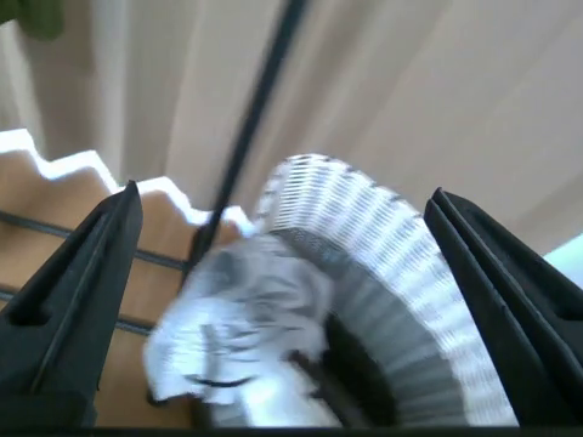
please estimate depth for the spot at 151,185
I'd estimate 89 centimeters.
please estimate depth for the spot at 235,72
I'd estimate 68 centimeters.
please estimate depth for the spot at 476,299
I'd estimate 13 centimeters.
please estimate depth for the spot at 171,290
I'd estimate 79 centimeters.
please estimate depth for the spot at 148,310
I'd estimate 75 centimeters.
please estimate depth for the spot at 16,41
I'd estimate 62 centimeters.
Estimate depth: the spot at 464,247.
It's about 13 centimeters away.
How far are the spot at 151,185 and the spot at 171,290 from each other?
They're about 26 centimeters apart.
